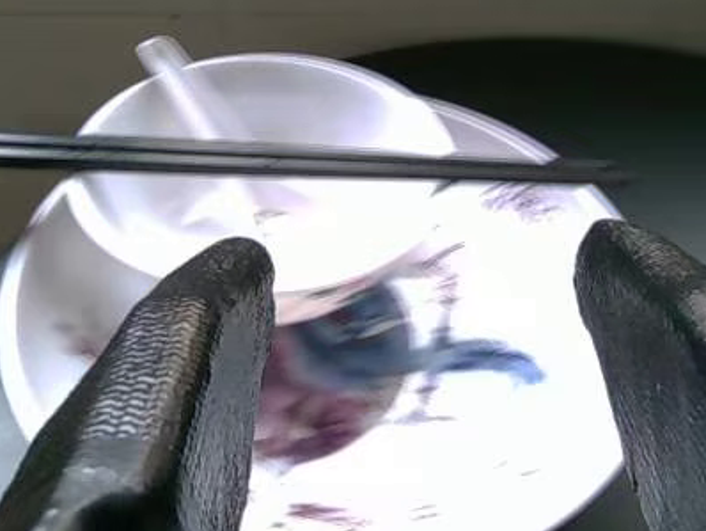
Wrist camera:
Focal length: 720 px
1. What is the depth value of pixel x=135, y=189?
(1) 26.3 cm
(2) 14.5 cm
1
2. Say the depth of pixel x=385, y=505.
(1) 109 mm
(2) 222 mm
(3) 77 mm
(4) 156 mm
2
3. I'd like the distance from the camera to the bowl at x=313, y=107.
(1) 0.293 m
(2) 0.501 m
1
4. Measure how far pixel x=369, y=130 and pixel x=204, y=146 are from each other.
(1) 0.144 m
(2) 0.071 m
2
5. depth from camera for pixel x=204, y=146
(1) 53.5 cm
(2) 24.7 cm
2
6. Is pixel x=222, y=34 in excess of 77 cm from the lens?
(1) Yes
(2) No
2
